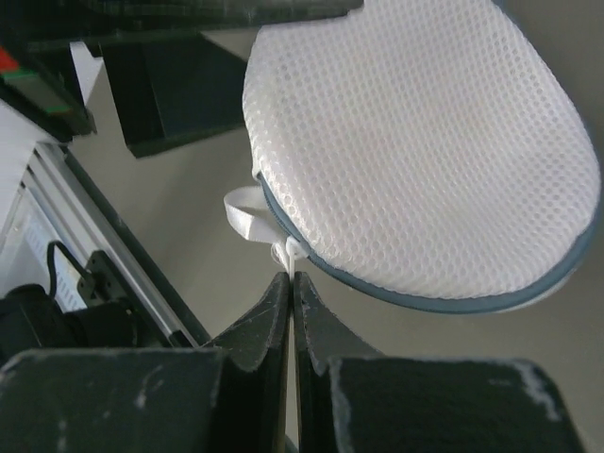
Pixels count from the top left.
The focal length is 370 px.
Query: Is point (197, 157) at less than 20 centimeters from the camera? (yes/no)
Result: No
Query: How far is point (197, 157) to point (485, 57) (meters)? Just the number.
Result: 0.273
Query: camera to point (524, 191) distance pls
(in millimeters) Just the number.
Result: 155
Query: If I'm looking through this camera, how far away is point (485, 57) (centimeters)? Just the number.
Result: 16.7
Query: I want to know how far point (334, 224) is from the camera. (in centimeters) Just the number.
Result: 12.7
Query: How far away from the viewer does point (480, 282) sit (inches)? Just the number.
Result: 5.3
